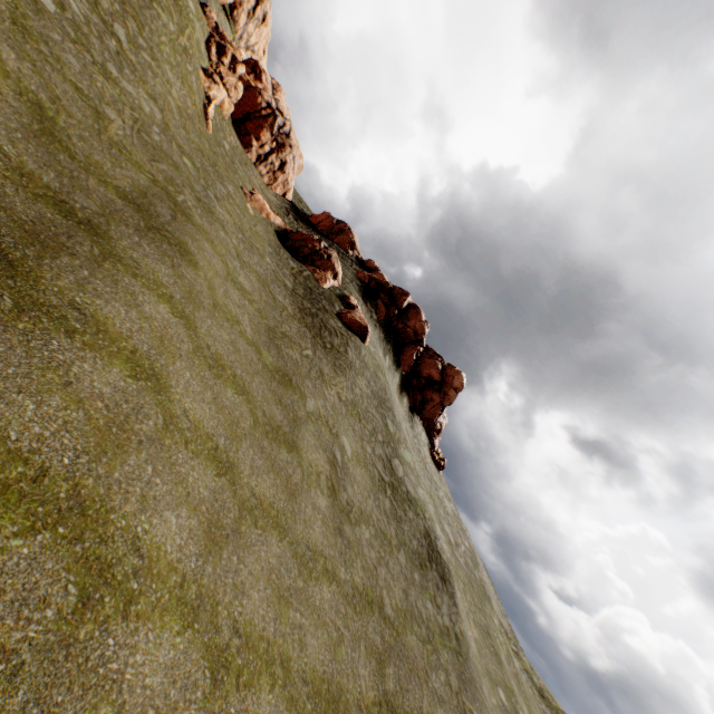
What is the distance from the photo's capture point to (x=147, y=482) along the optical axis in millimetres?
6156

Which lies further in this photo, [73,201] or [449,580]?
[449,580]

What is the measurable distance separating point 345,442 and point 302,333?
6.50 meters

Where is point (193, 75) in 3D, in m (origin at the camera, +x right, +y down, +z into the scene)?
(-10.44, -17.99, 22.80)

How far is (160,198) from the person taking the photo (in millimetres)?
12953

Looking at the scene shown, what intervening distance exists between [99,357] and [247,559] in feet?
17.7

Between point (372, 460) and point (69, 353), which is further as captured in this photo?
point (372, 460)

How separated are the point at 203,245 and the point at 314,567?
12.1 metres

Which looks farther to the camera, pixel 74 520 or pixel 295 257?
pixel 295 257

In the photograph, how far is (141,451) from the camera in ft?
20.7

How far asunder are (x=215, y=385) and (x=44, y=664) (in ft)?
22.1

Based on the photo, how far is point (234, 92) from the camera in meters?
29.2

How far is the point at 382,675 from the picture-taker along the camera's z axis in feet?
38.5

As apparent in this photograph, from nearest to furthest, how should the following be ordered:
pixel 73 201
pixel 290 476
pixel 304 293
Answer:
pixel 73 201 → pixel 290 476 → pixel 304 293

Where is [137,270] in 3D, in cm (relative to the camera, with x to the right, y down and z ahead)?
(-552, -218, 898)

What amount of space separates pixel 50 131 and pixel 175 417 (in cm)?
871

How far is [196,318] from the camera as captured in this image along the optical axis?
10.8 meters

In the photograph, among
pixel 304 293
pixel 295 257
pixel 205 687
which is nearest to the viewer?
pixel 205 687

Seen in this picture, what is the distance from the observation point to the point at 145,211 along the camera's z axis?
11.4 m

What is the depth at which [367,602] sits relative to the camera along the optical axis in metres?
13.2

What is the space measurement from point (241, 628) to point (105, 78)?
18903 millimetres

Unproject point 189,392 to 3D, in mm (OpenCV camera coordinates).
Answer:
(-4056, 849, 8625)

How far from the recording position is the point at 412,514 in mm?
20641
